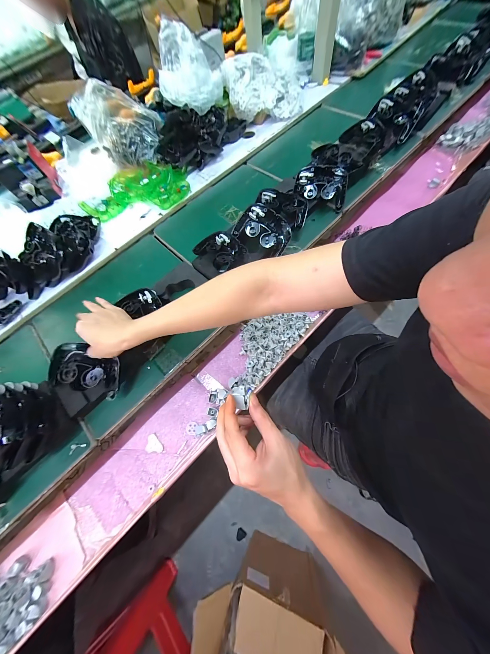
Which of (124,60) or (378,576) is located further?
(124,60)

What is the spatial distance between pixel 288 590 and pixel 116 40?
2.28 meters

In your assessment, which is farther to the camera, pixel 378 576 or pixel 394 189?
pixel 394 189

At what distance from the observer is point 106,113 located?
654mm

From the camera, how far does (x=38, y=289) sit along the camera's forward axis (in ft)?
1.89

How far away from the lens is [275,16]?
1.27 meters

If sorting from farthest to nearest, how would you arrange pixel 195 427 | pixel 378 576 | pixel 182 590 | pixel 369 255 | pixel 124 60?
pixel 124 60 > pixel 182 590 > pixel 195 427 > pixel 378 576 > pixel 369 255

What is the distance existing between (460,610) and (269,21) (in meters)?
2.38

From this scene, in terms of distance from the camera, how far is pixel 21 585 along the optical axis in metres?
0.41

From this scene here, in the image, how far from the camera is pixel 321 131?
2.538 feet

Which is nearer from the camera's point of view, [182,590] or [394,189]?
[394,189]

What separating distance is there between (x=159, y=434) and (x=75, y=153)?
106.2 centimetres

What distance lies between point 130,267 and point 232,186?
17.09 inches

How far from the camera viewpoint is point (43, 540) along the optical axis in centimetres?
44.7

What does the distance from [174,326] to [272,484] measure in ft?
0.83

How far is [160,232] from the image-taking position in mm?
636

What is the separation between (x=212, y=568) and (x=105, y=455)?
79.5 centimetres

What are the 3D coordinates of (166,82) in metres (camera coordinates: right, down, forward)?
(-0.285, -0.881, 0.753)

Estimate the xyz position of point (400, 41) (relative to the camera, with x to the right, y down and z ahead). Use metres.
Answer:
(0.676, -1.239, 0.906)

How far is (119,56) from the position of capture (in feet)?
3.44

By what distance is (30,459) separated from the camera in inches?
15.34

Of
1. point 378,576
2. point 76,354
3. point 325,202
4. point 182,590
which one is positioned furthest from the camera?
point 182,590

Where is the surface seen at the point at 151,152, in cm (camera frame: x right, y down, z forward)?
(-31.6, -59.0, 70.5)
